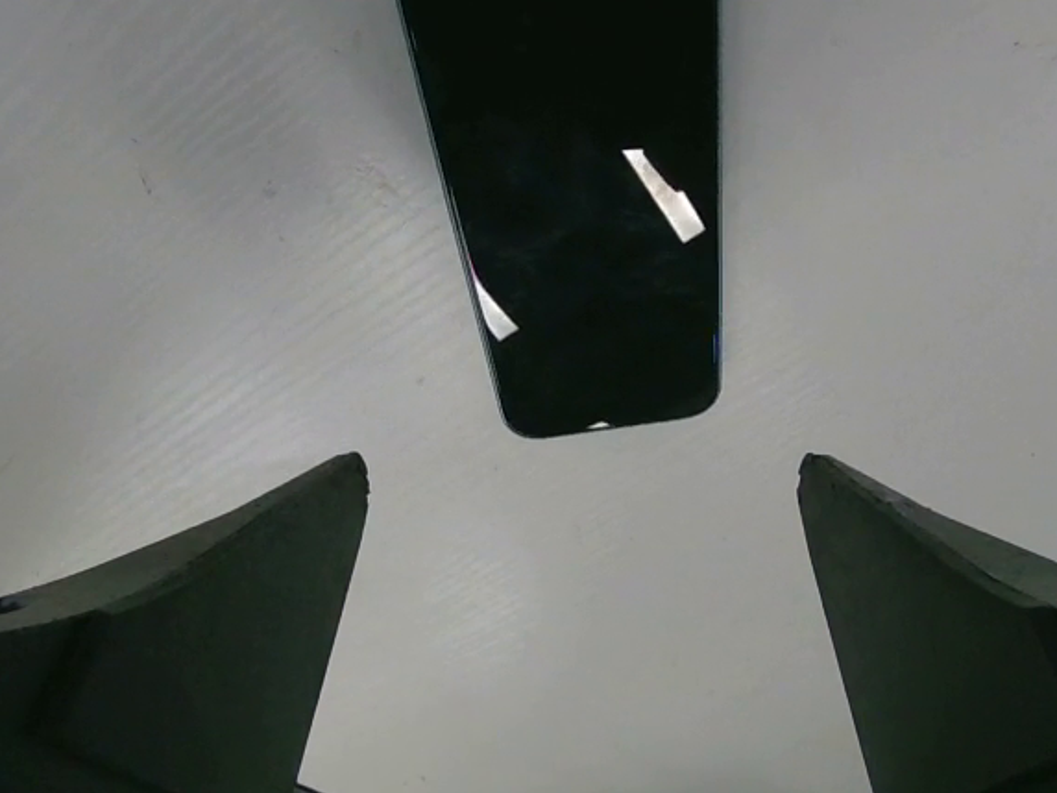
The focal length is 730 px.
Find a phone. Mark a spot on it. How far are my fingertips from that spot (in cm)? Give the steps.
Where the fingertips would meet: at (581, 466), depth ~ 14.9 cm
Phone: at (570, 170), depth ~ 18.3 cm
Forward = object depth - fingertip depth = 18.3 - 14.9 = 3.4 cm
Right of the fingertips ~ -0.3 cm
Down from the fingertips ~ -7.1 cm
Distance = sqrt(forward**2 + right**2 + down**2) = sqrt(3.4**2 + (-0.3)**2 + (-7.1)**2) = 7.9 cm
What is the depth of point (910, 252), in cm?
21.5
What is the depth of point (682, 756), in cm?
40.1
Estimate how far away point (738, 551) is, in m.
0.294
